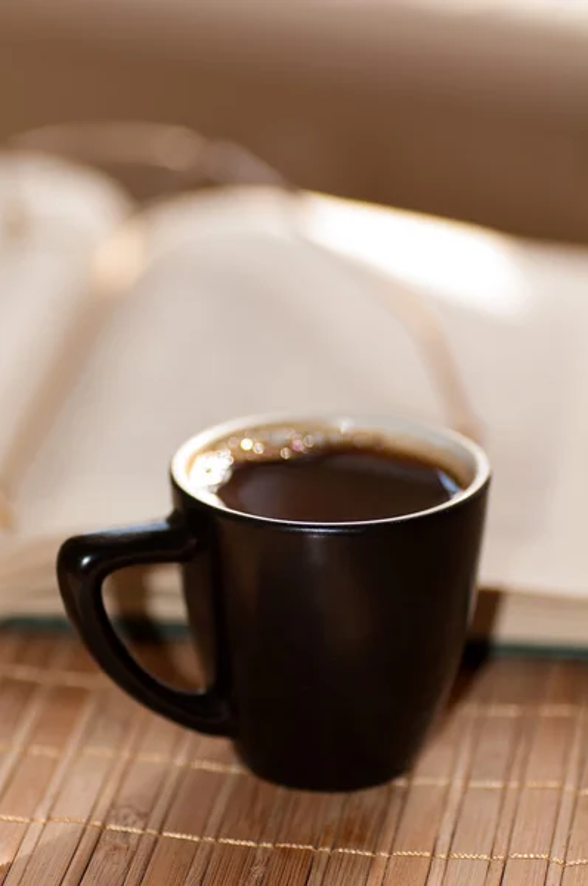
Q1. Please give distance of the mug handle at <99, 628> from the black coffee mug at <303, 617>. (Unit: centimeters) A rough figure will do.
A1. 5 centimeters

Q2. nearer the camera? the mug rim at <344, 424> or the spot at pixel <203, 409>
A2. the mug rim at <344, 424>

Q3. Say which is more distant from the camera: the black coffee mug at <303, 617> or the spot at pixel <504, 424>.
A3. the spot at pixel <504, 424>

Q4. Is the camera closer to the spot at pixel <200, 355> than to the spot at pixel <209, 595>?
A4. nope

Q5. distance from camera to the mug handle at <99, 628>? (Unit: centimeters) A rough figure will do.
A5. 47 centimeters

